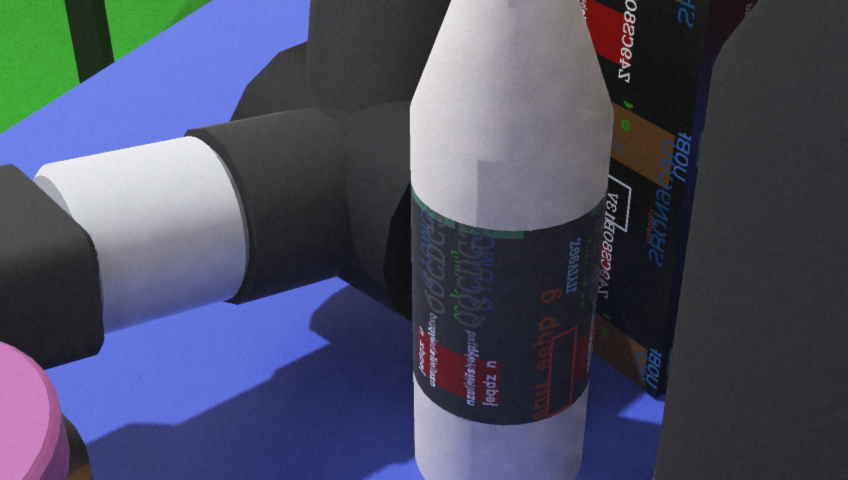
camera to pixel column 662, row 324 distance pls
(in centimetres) 43.5 centimeters.
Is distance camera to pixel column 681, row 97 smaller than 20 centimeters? No.
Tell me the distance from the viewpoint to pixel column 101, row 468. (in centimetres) 42.6 centimeters.
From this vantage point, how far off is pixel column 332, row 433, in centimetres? 44.0 centimeters.
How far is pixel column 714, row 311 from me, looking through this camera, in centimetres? 16.2 centimeters.
